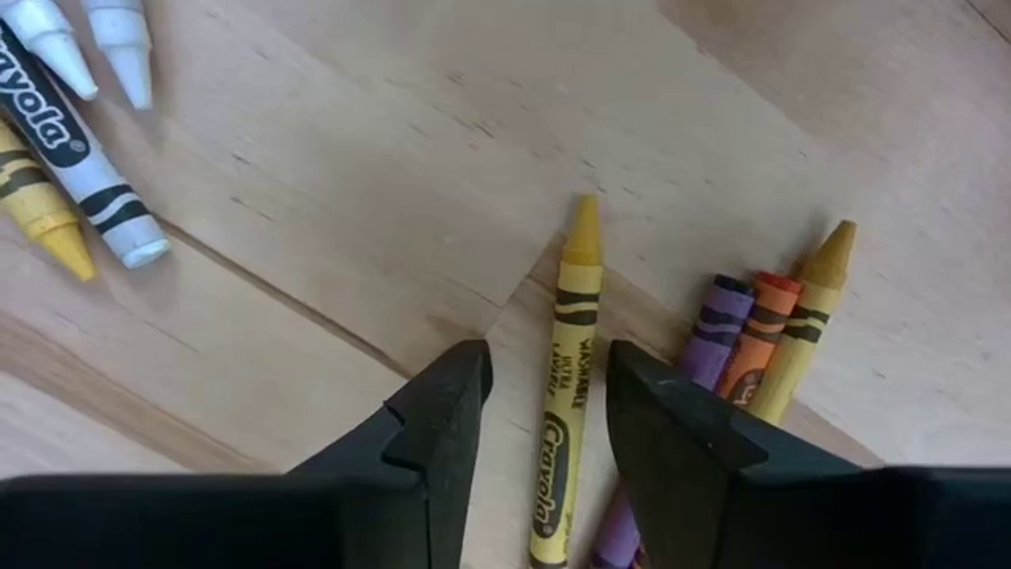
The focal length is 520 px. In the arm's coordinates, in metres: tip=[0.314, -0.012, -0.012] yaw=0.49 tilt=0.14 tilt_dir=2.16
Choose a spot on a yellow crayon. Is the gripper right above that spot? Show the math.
Yellow crayon: at (564, 380)
Going straight down, the gripper lands at: (553, 368)
Gap right in the picture ≈ 0.001 m
Gap up in the picture ≈ 0.000 m
Picture right, in the arm's axes = (cos(yaw), sin(yaw)) = (cos(0.49), sin(0.49)) = (0.882, 0.471)
Picture up, in the arm's axes = (-sin(yaw), cos(yaw)) = (-0.471, 0.882)
Move = gap right × picture right + gap up × picture up = 0.001 × (0.882, 0.471) + 0.000 × (-0.471, 0.882) = (0.001, 0.000) m
Goal = tip + move = (0.314, -0.012) + (0.001, 0.000) = (0.315, -0.012) m
Distance to move = √(0.001² + 0.000²) = 0.001 m
Lined up (within 0.02 m)? 0.001 < 0.02, so yes
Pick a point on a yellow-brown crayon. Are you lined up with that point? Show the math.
Yellow-brown crayon: at (795, 345)
Going straight down, the gripper lands at: (553, 368)
Gap right in the picture ≈ 0.048 m
Gap up in the picture ≈ 0.006 m
Picture right, in the arm's axes = (cos(yaw), sin(yaw)) = (cos(0.49), sin(0.49)) = (0.882, 0.471)
Picture up, in the arm's axes = (-sin(yaw), cos(yaw)) = (-0.471, 0.882)
Move = gap right × picture right + gap up × picture up = 0.048 × (0.882, 0.471) + 0.006 × (-0.471, 0.882) = (0.040, 0.028) m
Goal = tip + move = (0.314, -0.012) + (0.040, 0.028) = (0.354, 0.016) m
Distance to move = √(0.040² + 0.028²) = 0.049 m
Lined up (within 0.02 m)? 0.049 ≥ 0.02, so no
